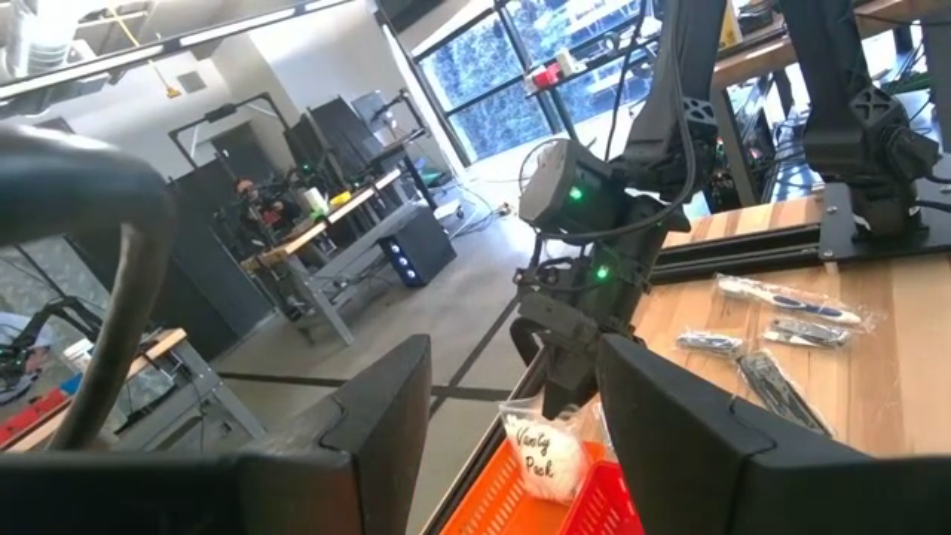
the orange basket seen at (511,476) vert. offset from the tool axis, wrist cam = down by 30.6 centimetres
shift to point the fingers at the sachet seen at (538,455) = right by 4.4 centimetres and down by 25.5 centimetres
jaw tips to the orange basket seen at (511,476) forward along the gripper's pointing direction = 29.1 centimetres
